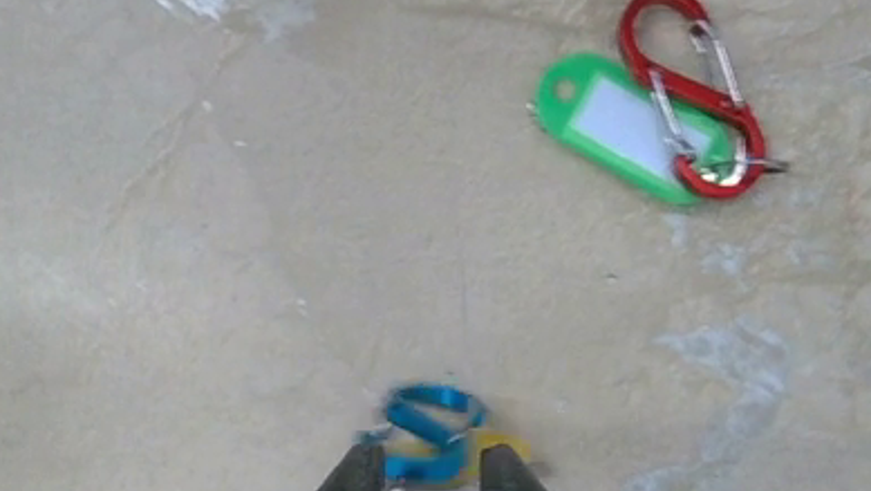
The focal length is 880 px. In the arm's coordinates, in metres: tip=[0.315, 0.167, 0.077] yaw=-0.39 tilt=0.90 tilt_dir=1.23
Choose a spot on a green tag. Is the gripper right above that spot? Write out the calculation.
Green tag: pixel (594, 110)
Going straight down, the gripper lands at: (449, 437)
Offset right in the image ≈ 0.034 m
Offset up in the image ≈ 0.077 m
Image right, in the arm's axes = (cos(yaw), sin(yaw)) = (cos(-0.39), sin(-0.39)) = (0.925, -0.380)
Image up, in the arm's axes = (-sin(yaw), cos(yaw)) = (0.380, 0.925)
Move = offset right × image right + offset up × image up = 0.034 × (0.925, -0.380) + 0.077 × (0.380, 0.925) = (0.061, 0.058) m
Target = tip + move = (0.315, 0.167) + (0.061, 0.058) = (0.376, 0.225) m
Distance to move = √(0.061² + 0.058²) = 0.084 m
Lined up (within 0.02 m)? 0.084 ≥ 0.02, so no
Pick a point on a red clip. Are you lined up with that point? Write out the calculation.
Red clip: pixel (724, 102)
Going straight down, the gripper lands at: (449, 437)
Offset right in the image ≈ 0.064 m
Offset up in the image ≈ 0.077 m
Image right, in the arm's axes = (cos(yaw), sin(yaw)) = (cos(-0.39), sin(-0.39)) = (0.925, -0.380)
Image up, in the arm's axes = (-sin(yaw), cos(yaw)) = (0.380, 0.925)
Move = offset right × image right + offset up × image up = 0.064 × (0.925, -0.380) + 0.077 × (0.380, 0.925) = (0.088, 0.047) m
Target = tip + move = (0.315, 0.167) + (0.088, 0.047) = (0.403, 0.214) m
Distance to move = √(0.088² + 0.047²) = 0.100 m
Lined up (within 0.02 m)? 0.100 ≥ 0.02, so no
